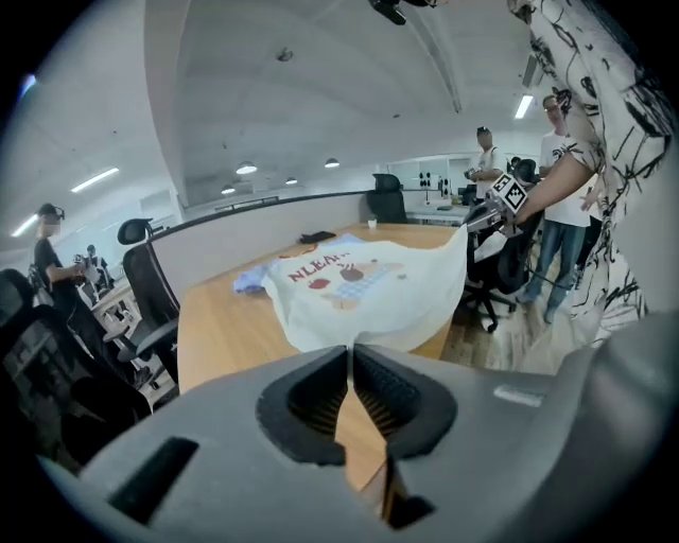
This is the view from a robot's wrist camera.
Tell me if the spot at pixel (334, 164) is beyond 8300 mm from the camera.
nope
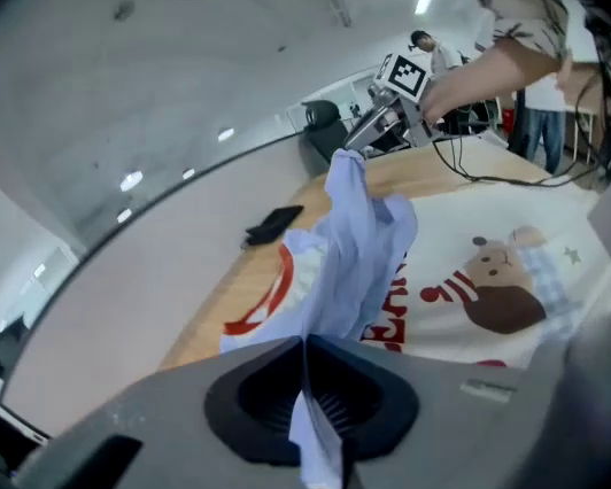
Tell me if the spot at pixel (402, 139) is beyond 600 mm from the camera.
nope
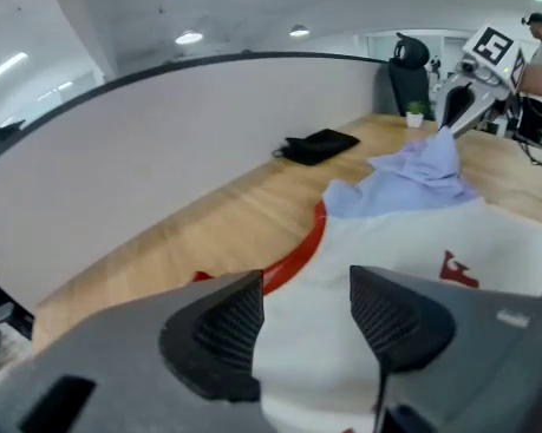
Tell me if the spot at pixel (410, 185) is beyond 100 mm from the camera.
yep
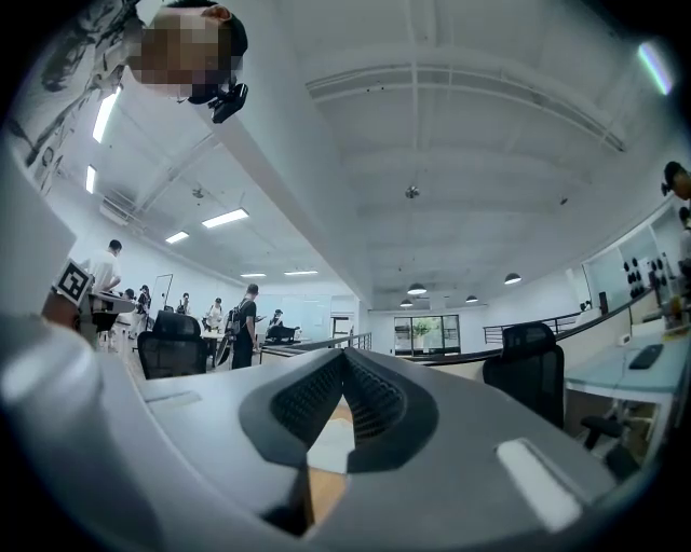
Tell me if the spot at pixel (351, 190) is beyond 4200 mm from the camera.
nope
